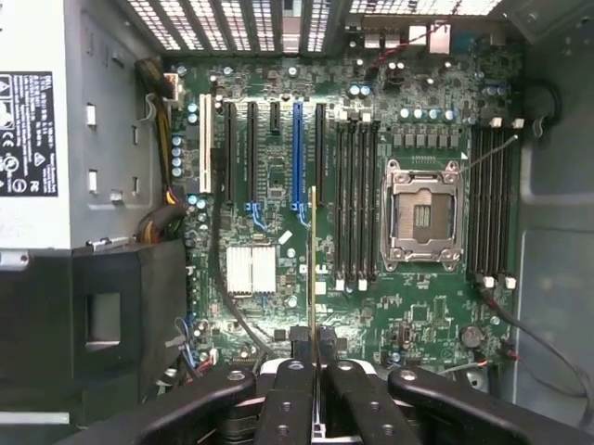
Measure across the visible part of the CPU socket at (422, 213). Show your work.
Physical span ≈ 8.4 cm
Edge pixels: (421, 261), (423, 170)
Apparent span = sqrt((423 - 421)^2 + (261 - 170)^2) = 91 px
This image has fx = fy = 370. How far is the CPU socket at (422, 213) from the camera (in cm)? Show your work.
Distance = focal length * physical span / apparent span = 370 * 8.4 / 91 = 34.2 cm
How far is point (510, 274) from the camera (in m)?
0.334
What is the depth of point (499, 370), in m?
0.366
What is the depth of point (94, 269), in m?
0.203
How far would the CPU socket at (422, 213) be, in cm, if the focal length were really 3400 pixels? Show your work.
Distance = focal length * physical span / apparent span = 3400 * 8.4 / 91 = 313.8 cm
